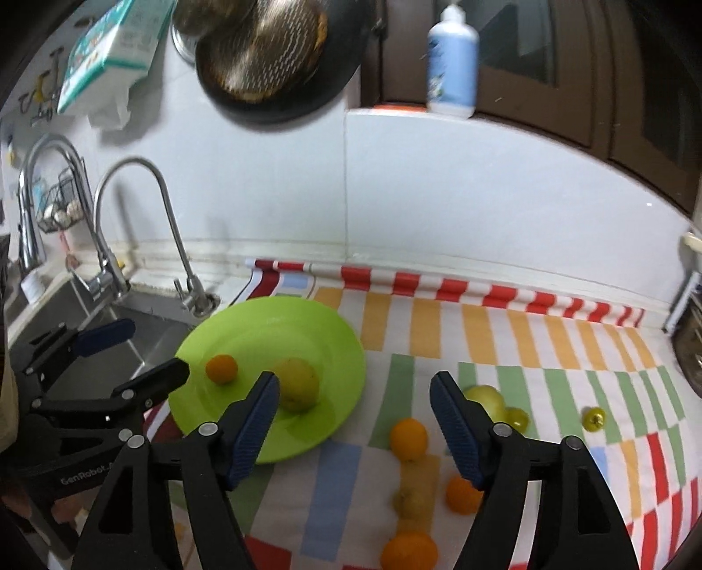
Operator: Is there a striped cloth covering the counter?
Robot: Yes, there is.
Operator: How far off is the spot at (x=298, y=382) from whoever took this picture?
Robot: 226 mm
Operator: Need to know the nearer one: the spot at pixel (x=359, y=294) or the spot at pixel (x=346, y=513).
Robot: the spot at pixel (x=346, y=513)
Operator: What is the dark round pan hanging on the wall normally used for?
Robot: It is used for cooking food on a stove.
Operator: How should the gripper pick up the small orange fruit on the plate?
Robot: Gently, without squeezing hard.
